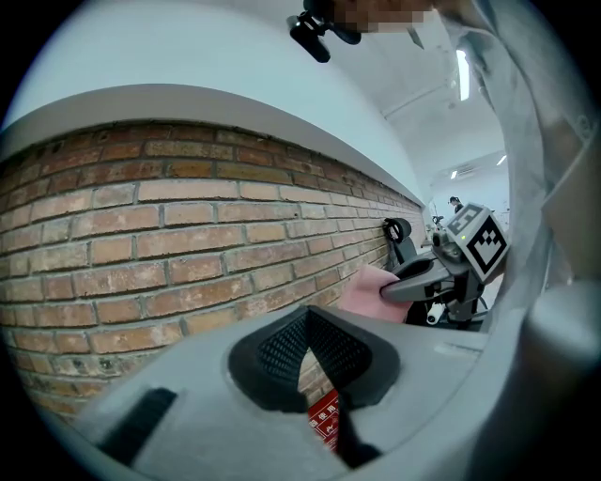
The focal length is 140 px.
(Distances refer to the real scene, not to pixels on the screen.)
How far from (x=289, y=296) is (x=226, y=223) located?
0.815 ft

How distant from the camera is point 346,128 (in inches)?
19.11

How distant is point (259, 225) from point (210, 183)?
0.16 meters

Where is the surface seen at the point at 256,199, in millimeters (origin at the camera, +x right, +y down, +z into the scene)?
(-121, -105, 363)

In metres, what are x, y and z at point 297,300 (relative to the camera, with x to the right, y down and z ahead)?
(-0.014, 0.175, 0.382)

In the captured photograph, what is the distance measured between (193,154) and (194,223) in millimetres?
180

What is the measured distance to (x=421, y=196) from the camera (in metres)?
2.02

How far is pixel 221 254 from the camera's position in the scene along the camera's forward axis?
0.29 meters

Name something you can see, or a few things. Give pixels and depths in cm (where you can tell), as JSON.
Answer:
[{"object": "cloth", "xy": [365, 288], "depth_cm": 20.2}, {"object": "box", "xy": [324, 418]}]

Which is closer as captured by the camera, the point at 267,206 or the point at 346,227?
the point at 267,206

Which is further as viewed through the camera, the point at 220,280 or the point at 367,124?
the point at 367,124

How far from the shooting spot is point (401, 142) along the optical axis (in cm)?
214.7

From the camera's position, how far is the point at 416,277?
0.545ft

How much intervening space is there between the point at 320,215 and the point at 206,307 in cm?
43.5

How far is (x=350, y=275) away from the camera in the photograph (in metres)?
0.55

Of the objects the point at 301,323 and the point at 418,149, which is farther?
the point at 418,149

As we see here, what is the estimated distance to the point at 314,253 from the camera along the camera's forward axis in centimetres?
45.0

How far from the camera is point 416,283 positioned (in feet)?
0.52
